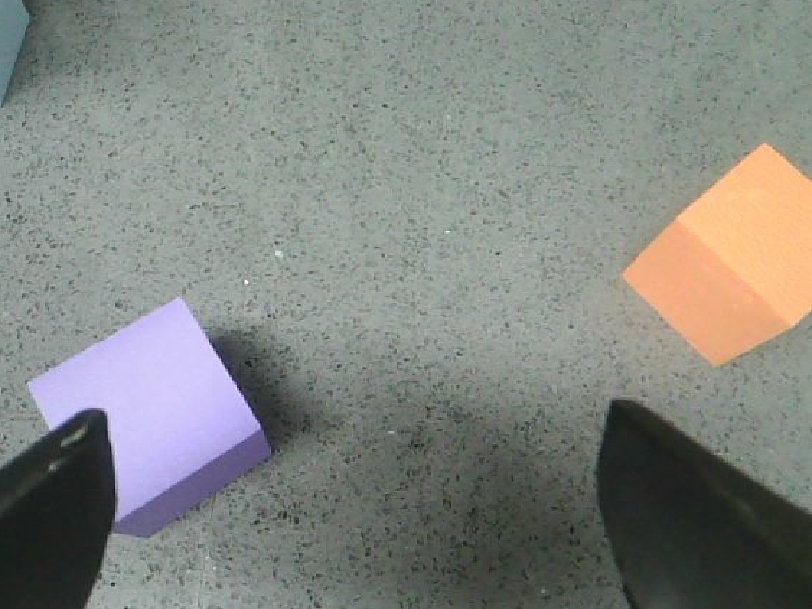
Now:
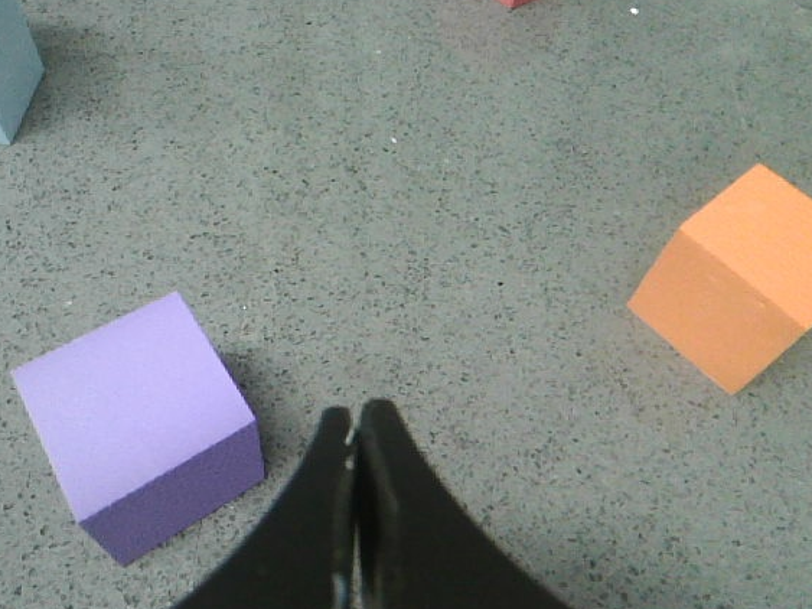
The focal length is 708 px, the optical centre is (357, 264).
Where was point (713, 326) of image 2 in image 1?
[702, 307]
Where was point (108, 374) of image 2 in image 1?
[120, 384]
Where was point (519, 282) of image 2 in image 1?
[517, 251]
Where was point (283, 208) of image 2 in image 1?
[282, 174]
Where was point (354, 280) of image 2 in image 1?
[353, 252]
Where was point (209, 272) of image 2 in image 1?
[211, 245]
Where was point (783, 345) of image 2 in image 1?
[768, 335]
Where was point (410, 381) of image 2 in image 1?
[408, 356]
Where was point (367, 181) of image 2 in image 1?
[366, 142]
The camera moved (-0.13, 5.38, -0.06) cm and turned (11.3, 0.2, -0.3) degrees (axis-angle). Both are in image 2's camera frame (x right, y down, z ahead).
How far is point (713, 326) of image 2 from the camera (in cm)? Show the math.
In image 1: (702, 307)
Lens distortion: small
Without the rotation = (702, 307) rotated by (-11.3, -0.2, 0.3) degrees = (709, 452)
Shift in y = 452 - 326 = 126 px
Pixels from centre = 452 - 264 = 188 px
Depth = (focal length × move down - pixels from centre × move ahead) / shift = (708 × 5.38 - 188 × (-0.06)) / 126 = (3809.04 - (-11.28)) / 126 = 3820.32 / 126 = 30.3 cm
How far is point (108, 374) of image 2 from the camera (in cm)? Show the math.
In image 1: (120, 384)
Lens distortion: small
Without the rotation = (120, 384) rotated by (-11.3, -0.2, 0.3) degrees = (103, 534)
Shift in y = 534 - 374 = 160 px
Pixels from centre = 534 - 264 = 270 px
Depth = (focal length × move down - pixels from centre × move ahead) / shift = (708 × 5.38 - 270 × (-0.06)) / 160 = (3809.04 - (-16.2)) / 160 = 3825.24 / 160 = 23.9 cm
